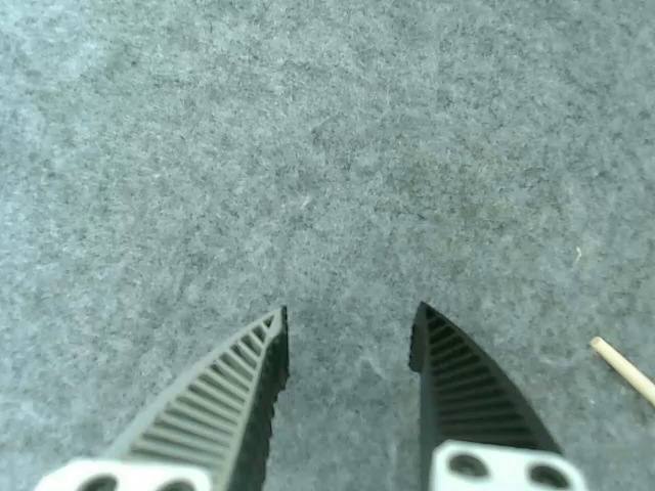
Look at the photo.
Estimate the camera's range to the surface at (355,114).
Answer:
approximately 16.2 cm
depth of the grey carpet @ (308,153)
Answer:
approximately 15.7 cm
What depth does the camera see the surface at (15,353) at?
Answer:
approximately 13.1 cm
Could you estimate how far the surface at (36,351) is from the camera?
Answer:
approximately 13.3 cm
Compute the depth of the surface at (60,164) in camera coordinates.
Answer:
approximately 14.1 cm
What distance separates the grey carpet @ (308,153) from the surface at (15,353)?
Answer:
approximately 10.6 cm
